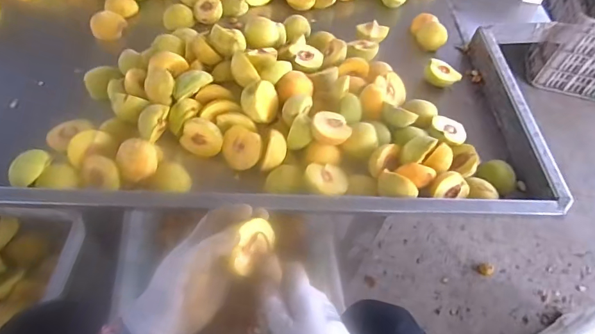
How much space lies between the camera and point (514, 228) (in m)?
1.036

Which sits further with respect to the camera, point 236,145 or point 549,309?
point 549,309

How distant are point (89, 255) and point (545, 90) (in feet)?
4.675

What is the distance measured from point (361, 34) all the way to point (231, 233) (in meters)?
0.514

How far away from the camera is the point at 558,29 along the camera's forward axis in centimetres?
83.5

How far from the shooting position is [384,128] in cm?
60.7

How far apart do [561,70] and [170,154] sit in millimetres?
1259

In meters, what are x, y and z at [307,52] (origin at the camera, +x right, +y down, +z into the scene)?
(0.017, -0.195, 0.679)

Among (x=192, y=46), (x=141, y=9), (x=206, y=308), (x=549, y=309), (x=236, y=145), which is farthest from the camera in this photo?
(x=549, y=309)

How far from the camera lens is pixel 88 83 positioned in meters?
0.646

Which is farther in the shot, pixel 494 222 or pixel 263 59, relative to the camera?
pixel 494 222

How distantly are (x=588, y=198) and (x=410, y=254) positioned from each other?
56.5 centimetres

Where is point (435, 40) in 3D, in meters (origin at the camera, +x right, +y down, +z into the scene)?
(0.277, -0.254, 0.802)

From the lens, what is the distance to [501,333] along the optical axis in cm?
87.2

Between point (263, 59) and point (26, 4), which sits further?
point (26, 4)

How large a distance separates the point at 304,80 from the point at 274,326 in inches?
14.64

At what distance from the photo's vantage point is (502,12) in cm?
97.5

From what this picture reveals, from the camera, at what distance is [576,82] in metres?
1.292

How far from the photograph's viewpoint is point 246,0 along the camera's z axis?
32.08 inches

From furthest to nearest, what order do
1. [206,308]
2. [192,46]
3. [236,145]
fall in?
[192,46] > [236,145] > [206,308]

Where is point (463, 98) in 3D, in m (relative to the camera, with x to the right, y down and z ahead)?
(0.324, -0.134, 0.779)

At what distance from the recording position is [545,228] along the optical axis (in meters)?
1.053

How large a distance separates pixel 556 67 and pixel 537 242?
61.3 cm
